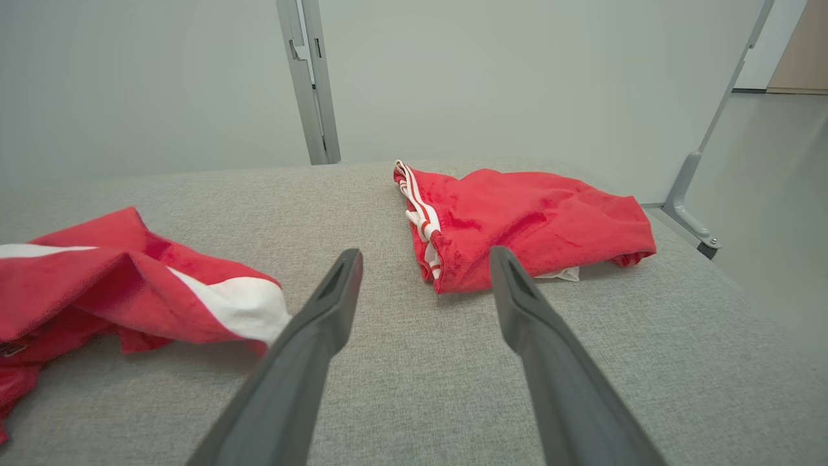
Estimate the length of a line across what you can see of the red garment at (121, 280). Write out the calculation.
Physical size: about 8.9 cm
Opposite edges: (104, 216), (140, 351)
Size in pixels = sqrt((140 - 104)^2 + (351 - 216)^2) = 140 px
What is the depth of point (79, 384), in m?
0.183
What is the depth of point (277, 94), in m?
0.675
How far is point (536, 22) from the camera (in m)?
0.655
